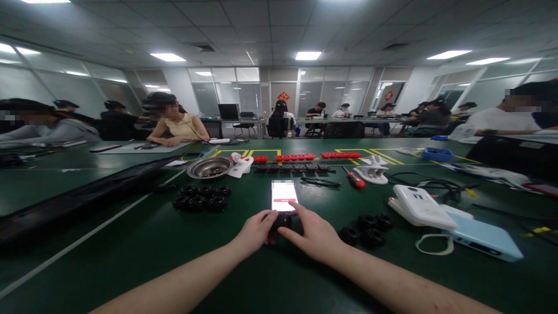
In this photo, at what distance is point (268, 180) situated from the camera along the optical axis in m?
0.519

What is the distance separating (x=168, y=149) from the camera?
36.33 inches

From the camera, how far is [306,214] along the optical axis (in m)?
0.258

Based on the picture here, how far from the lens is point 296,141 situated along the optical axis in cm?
432.5

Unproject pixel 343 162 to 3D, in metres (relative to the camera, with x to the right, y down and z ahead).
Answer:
(0.346, 0.026, 0.706)

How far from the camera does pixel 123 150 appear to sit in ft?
2.907

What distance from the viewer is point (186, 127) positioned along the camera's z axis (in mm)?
1254

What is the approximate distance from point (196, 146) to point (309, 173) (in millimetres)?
937

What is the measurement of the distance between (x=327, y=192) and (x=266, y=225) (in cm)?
27.1

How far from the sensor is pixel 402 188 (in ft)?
1.239

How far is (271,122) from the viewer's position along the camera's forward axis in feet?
8.257

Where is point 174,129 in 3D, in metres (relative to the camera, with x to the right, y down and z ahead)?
(-0.957, -0.369, 1.269)

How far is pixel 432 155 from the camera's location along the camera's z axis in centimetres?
71.1

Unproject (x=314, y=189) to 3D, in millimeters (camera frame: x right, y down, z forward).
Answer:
(128, 139, 461)
